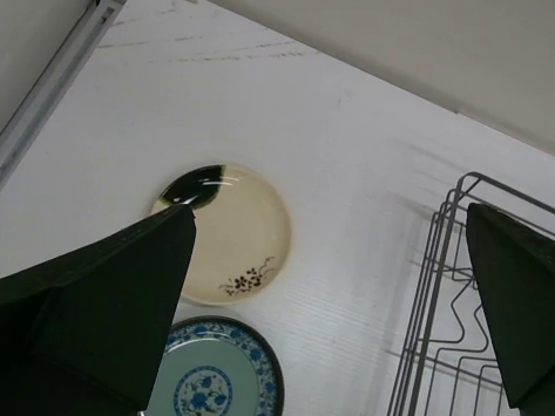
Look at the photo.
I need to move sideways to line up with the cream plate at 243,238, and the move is 0.10 metres to the left.
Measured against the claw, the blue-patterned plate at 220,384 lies left.
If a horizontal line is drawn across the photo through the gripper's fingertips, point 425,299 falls below it.
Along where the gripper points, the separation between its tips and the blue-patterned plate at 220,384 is 0.03 metres.
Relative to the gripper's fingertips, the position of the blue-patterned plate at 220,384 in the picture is lower.
